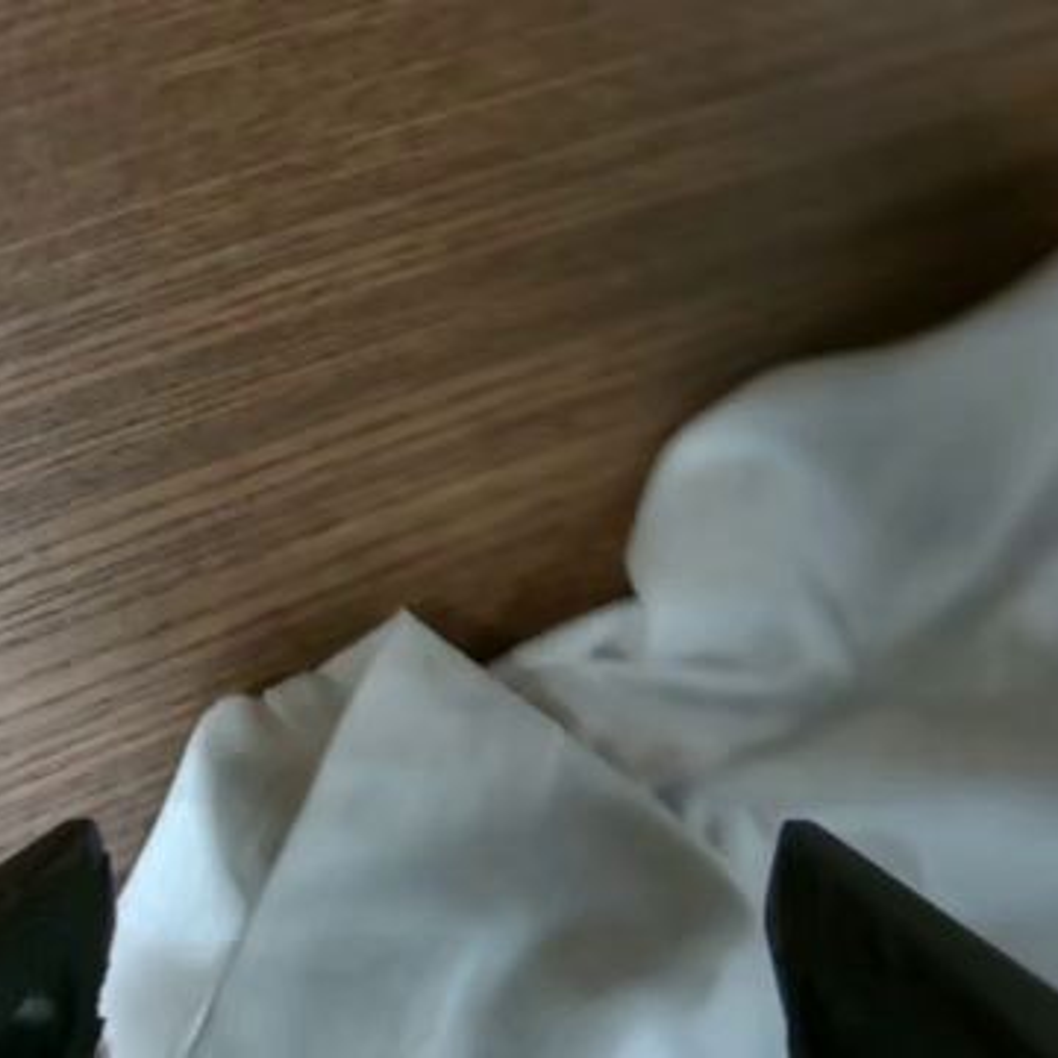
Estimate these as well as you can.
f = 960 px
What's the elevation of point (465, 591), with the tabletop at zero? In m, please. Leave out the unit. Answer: 0.000
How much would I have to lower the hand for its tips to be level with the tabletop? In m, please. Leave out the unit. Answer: 0.037
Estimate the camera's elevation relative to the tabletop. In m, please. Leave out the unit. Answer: 0.127
